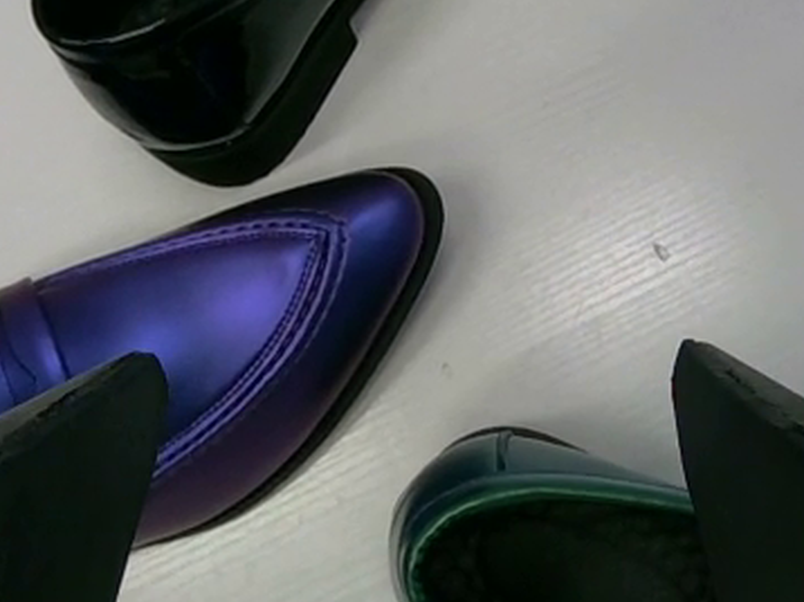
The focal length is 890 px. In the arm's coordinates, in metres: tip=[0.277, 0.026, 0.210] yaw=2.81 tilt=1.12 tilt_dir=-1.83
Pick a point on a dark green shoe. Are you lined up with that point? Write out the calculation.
Dark green shoe: at (549, 569)
Going straight down, the gripper lands at: (516, 424)
Offset right in the image ~ 0.012 m
Offset up in the image ~ -0.045 m
Image right, in the arm's axes = (cos(yaw), sin(yaw)) = (cos(2.81), sin(2.81)) = (-0.946, 0.326)
Image up, in the arm's axes = (-sin(yaw), cos(yaw)) = (-0.326, -0.946)
Move = offset right * image right + offset up * image up = 0.012 * (-0.946, 0.326) + (-0.045) * (-0.326, -0.946) = (0.003, 0.046) m
New position = tip + move = (0.277, 0.026) + (0.003, 0.046) = (0.280, 0.072) m
Length of the move = sqrt(0.003**2 + 0.046**2) = 0.046 m
Lined up (within 0.02 m)? 0.046 >= 0.02, so no
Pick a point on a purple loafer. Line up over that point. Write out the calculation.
Purple loafer: at (270, 306)
Going straight down, the gripper lands at: (516, 424)
Offset right in the image ~ -0.073 m
Offset up in the image ~ 0.037 m
Image right, in the arm's axes = (cos(yaw), sin(yaw)) = (cos(2.81), sin(2.81)) = (-0.946, 0.326)
Image up, in the arm's axes = (-sin(yaw), cos(yaw)) = (-0.326, -0.946)
Move = offset right * image right + offset up * image up = -0.073 * (-0.946, 0.326) + 0.037 * (-0.326, -0.946) = (0.057, -0.059) m
New position = tip + move = (0.277, 0.026) + (0.057, -0.059) = (0.334, -0.033) m
Length of the move = sqrt(0.057**2 + (-0.059)**2) = 0.082 m
Lined up before moving (within 0.02 m)? 0.082 >= 0.02, so no
